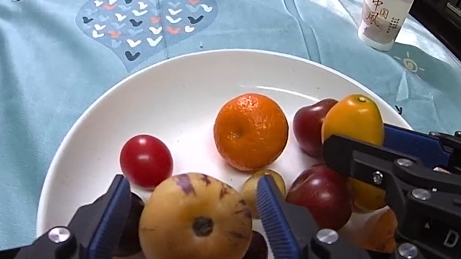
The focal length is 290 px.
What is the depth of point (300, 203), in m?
0.137
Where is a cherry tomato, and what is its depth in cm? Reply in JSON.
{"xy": [145, 160], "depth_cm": 15.5}
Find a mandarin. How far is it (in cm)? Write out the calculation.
Position in the image: (251, 132)
Endpoints: (219, 154), (282, 109)
Apparent size = sqrt((282 - 219)**2 + (154 - 109)**2) = 77 px
Real size ~ 4.5 cm
Depth = focal length * real size / apparent size = 290 * 4.5 / 77 = 16.9 cm
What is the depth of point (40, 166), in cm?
17.8
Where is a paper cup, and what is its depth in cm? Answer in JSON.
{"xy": [387, 18], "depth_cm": 27.6}
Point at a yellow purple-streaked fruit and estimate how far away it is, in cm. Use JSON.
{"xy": [196, 228], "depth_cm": 10.0}
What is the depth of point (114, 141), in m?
0.178
